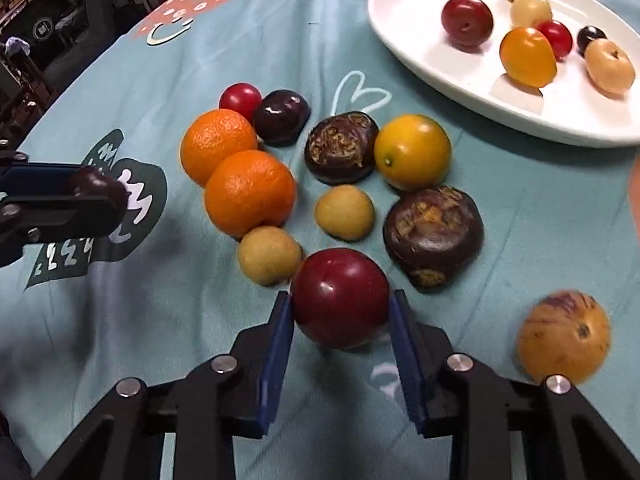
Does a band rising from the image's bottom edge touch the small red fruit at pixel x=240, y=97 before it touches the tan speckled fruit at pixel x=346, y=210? No.
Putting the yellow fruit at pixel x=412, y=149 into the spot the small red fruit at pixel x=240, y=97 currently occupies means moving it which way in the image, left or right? Left.
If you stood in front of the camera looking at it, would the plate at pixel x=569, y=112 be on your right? No.
